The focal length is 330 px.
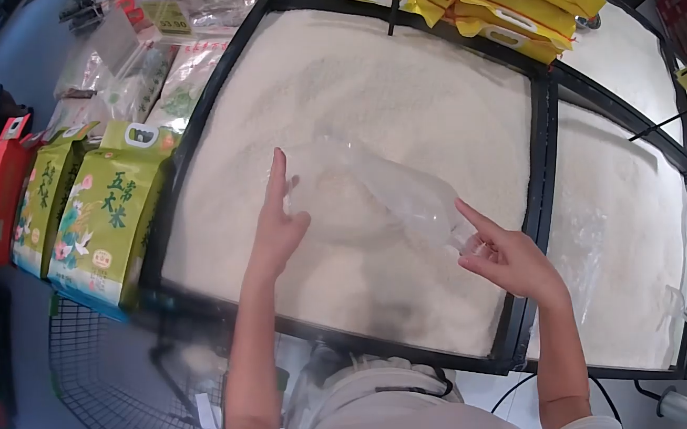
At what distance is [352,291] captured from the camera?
61.5 cm

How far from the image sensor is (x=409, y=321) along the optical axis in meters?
0.611

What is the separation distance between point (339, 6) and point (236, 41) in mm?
280

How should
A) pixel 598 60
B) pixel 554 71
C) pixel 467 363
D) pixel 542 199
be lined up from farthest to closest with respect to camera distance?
pixel 598 60 > pixel 554 71 > pixel 542 199 > pixel 467 363

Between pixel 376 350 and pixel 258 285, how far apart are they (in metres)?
0.289

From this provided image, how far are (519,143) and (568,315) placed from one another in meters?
0.507

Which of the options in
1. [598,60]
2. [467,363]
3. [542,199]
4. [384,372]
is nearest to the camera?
[384,372]

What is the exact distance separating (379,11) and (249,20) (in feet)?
1.105

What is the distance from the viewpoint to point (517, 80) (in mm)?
755

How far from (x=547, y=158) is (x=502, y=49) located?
1.102 ft

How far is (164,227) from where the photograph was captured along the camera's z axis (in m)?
0.627

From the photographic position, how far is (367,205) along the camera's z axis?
1.992 feet

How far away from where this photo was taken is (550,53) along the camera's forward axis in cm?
68.0

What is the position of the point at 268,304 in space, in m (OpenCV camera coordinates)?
(-0.097, 0.111, 0.392)

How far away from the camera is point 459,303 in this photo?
620 millimetres

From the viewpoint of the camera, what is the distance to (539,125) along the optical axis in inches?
26.35

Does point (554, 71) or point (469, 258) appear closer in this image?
point (469, 258)

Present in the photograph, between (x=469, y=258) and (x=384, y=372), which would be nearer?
(x=469, y=258)

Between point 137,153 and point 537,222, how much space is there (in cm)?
91.2

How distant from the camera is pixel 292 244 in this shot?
0.395m

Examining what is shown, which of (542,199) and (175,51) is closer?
(542,199)

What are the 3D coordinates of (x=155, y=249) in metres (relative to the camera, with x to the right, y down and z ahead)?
(-0.405, 0.059, 0.608)

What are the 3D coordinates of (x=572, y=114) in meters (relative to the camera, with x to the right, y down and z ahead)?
(0.658, -0.325, 0.755)
